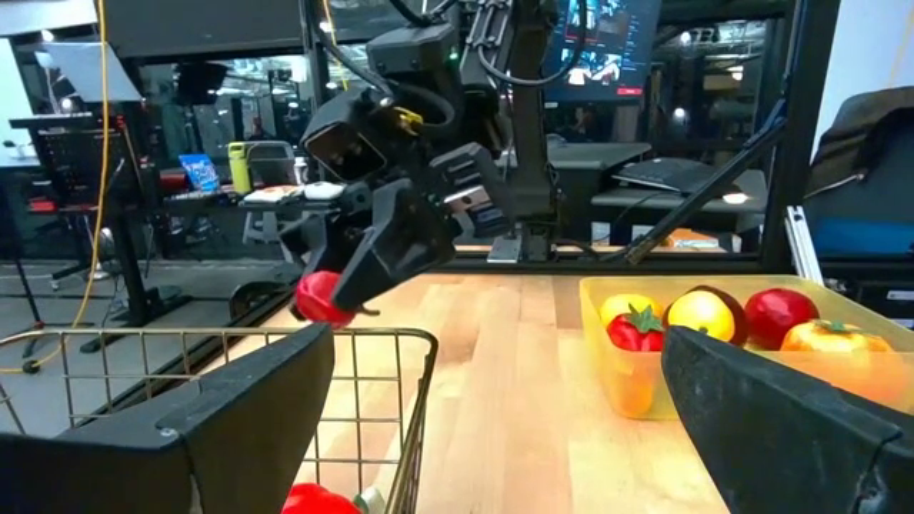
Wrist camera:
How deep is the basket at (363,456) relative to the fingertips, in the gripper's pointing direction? 19.3 cm
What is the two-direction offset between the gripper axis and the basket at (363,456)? left 8.8 cm, down 21.3 cm
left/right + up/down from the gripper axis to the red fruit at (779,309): right 26.5 cm, down 11.9 cm
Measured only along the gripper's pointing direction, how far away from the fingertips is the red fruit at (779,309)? 26.6 cm
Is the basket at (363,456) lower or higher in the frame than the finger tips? lower
